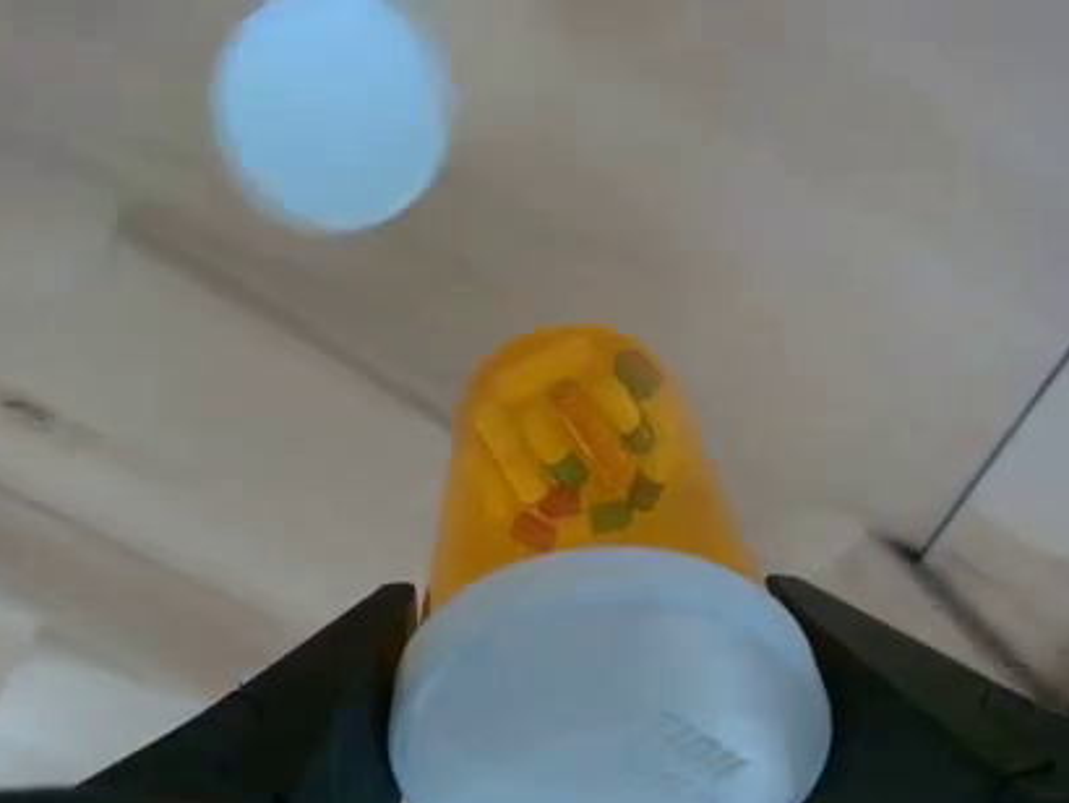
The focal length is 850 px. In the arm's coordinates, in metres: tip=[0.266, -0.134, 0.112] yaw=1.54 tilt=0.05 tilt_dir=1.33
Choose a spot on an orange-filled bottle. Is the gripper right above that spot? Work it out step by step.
Orange-filled bottle: pixel (611, 720)
Going straight down, the gripper lands at: (582, 616)
Error right in the image ≈ 0.000 m
Error up in the image ≈ 0.005 m (as if seen from straight overhead; perspective puts the point's pixel below the landing spot)
Image right, in the arm's axes = (cos(yaw), sin(yaw)) = (cos(1.54), sin(1.54)) = (0.031, 1.000)
Image up, in the arm's axes = (-sin(yaw), cos(yaw)) = (-1.000, 0.031)
Move = error right * image right + error up * image up = 0.000 * (0.031, 1.000) + 0.005 * (-1.000, 0.031) = (-0.005, 0.000) m
Goal = tip + move = (0.266, -0.134) + (-0.005, 0.000) = (0.261, -0.134) m
Length of the move = sqrt((-0.005)^2 + 0.000^2) = 0.005 m
Lined up (within 0.02 m)? 0.005 < 0.02, so yes
